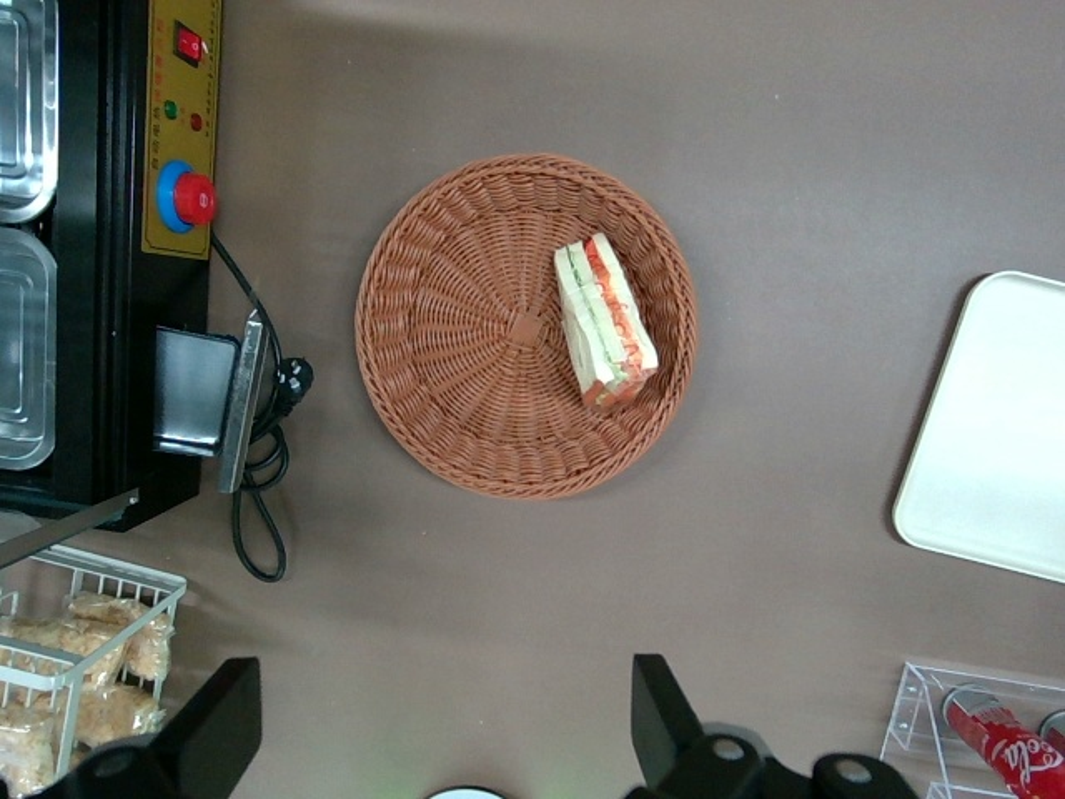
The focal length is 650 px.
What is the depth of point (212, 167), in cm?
57.6
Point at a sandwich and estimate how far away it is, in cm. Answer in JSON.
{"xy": [603, 322], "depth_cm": 50.1}
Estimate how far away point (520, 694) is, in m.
0.659
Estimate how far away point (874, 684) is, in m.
0.638
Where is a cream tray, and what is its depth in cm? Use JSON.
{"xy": [999, 431], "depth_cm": 59.3}
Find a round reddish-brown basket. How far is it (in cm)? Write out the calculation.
Location: (468, 335)
Endpoints: (517, 158), (533, 498)
Apparent size = √((533 − 517)² + (498 − 158)²) = 340 px
Actual size ≈ 28.8 cm
Distance = focal length × actual size ÷ apparent size = 650 × 28.8 ÷ 340 = 55.1 cm
